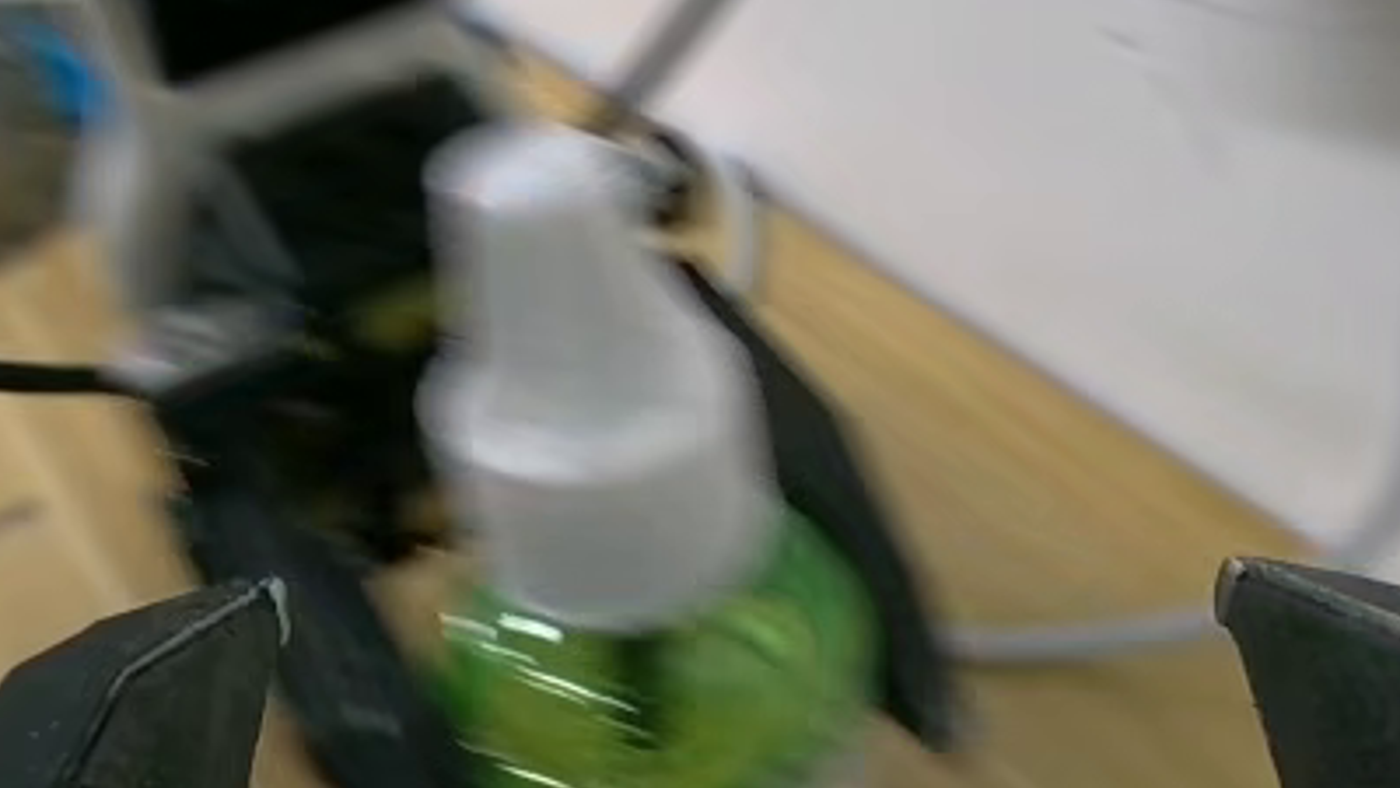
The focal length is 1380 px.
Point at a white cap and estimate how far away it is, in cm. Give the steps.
Pixel: (589, 401)
Edge pixels: (430, 441), (708, 318)
Size in the image = √((708 − 430)² + (441 − 318)²) = 304 px
Physical size ≈ 2.9 cm
Depth = focal length × physical size ÷ size in the image = 1380 × 2.9 ÷ 304 = 13.2 cm
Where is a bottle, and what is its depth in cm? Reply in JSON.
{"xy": [659, 639], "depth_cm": 13.9}
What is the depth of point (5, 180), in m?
0.236
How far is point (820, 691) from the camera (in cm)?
14.5
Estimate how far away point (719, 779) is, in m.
0.142
